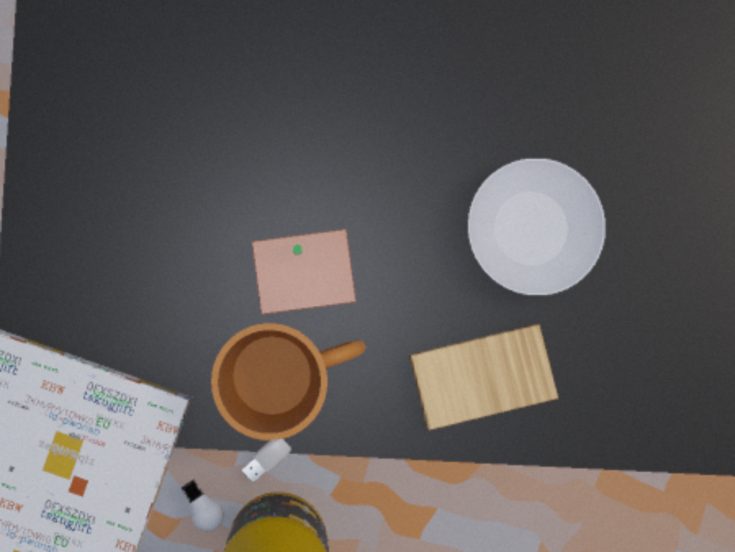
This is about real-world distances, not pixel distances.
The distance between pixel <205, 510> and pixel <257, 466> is 0.047 metres.
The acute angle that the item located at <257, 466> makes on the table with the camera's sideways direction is 42°.
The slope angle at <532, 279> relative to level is 46°.
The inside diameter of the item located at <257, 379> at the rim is 0.066 metres.
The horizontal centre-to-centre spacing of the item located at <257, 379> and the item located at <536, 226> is 0.207 metres.
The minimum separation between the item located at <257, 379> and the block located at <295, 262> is 0.006 metres.
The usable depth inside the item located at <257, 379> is 0.072 metres.
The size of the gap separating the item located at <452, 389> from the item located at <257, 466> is 0.095 metres.
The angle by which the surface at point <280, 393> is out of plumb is 90°.
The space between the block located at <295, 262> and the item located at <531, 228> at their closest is 0.083 metres.
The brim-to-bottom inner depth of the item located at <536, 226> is 0.022 metres.
